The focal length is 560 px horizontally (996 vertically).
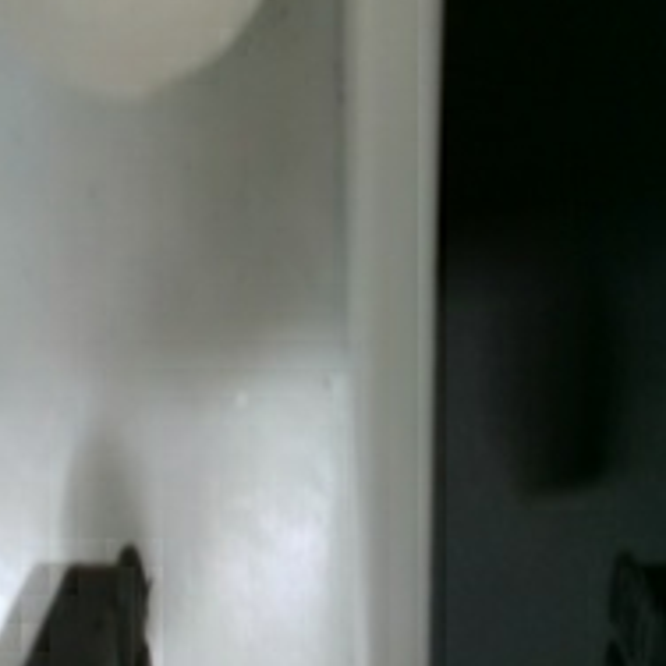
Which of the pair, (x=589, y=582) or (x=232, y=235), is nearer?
(x=232, y=235)

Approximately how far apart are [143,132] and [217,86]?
0.037 ft

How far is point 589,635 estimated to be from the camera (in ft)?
0.348

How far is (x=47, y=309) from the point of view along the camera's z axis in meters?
0.084

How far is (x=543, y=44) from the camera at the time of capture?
0.080 meters

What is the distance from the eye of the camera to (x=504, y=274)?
8.8cm

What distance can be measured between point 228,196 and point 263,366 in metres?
0.016

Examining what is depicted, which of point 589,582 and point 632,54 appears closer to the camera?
point 632,54

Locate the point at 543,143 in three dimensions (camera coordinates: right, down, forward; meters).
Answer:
(0.032, -0.016, 0.083)

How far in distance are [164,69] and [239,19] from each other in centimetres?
1.1

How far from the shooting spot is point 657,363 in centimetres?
9.4

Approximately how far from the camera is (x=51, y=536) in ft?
0.303

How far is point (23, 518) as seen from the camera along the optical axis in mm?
91

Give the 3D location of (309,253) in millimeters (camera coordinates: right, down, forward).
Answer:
(-3, -7, 85)

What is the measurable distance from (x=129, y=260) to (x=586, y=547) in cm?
8.3

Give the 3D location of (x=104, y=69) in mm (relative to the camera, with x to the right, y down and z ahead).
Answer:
(-31, -20, 75)

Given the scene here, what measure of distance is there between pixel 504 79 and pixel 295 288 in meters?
0.035

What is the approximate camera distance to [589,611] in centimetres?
10.5

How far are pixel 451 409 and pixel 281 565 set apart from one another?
0.033 metres

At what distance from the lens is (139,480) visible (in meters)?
0.091
